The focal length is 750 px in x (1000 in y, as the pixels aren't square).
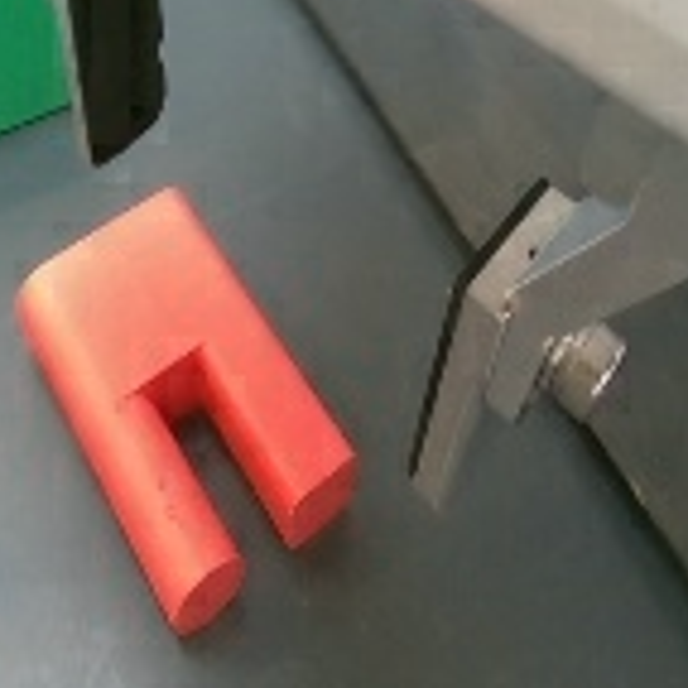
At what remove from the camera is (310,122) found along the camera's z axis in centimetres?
31.7

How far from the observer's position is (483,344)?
11.7 cm

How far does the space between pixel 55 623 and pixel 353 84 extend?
21.0 cm

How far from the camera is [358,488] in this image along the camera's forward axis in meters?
0.24

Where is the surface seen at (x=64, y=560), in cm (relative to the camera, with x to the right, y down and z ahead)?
(-8.4, 4.9, 21.4)

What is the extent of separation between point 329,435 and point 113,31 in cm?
10.7

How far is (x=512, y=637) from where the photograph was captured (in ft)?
0.73

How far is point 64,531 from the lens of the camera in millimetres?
218

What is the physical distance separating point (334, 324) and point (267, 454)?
6.4 cm

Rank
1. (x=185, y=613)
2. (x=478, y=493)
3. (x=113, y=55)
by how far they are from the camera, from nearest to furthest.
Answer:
(x=113, y=55) < (x=185, y=613) < (x=478, y=493)

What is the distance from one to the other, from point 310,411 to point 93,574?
7.4cm

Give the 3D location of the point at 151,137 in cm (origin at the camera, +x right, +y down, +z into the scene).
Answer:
(-7.9, -6.3, 30.4)

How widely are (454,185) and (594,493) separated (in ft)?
0.32

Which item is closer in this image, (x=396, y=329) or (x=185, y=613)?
(x=185, y=613)

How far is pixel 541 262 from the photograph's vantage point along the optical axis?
110 mm

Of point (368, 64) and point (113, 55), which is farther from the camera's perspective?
point (368, 64)

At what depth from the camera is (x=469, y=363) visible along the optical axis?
12.1 centimetres

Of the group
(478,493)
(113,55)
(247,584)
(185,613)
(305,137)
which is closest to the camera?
(113,55)

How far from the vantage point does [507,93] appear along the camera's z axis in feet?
0.92

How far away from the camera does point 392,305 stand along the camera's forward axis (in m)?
0.28

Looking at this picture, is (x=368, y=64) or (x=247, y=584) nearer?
(x=247, y=584)

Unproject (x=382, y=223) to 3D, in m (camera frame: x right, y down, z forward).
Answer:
(0.014, -0.034, 0.294)

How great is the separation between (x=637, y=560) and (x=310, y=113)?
0.18 m
